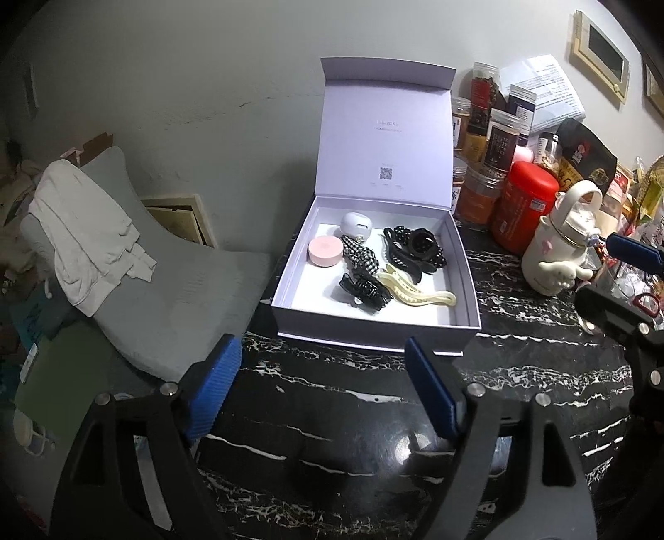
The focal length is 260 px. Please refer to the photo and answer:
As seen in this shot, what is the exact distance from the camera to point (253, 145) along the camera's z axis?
60.3 cm

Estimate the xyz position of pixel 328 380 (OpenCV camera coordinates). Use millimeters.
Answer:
(5, 122, 253)

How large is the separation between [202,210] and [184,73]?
1.545 ft

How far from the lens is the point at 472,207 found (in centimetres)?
40.5

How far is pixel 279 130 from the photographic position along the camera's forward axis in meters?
0.561

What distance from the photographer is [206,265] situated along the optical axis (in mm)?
778

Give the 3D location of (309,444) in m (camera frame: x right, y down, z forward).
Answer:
(-0.014, 0.173, 0.205)

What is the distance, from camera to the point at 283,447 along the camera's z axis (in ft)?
0.660

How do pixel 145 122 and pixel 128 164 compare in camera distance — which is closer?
pixel 145 122

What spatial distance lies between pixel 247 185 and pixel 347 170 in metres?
0.412

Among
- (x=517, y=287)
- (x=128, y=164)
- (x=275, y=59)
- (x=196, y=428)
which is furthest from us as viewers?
(x=128, y=164)

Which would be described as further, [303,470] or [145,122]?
[145,122]

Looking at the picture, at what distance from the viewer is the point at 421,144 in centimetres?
35.7

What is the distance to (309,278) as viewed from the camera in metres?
0.354

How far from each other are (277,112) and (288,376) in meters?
0.563

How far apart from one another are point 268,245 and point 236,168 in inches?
11.25

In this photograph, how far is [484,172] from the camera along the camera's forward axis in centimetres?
36.3
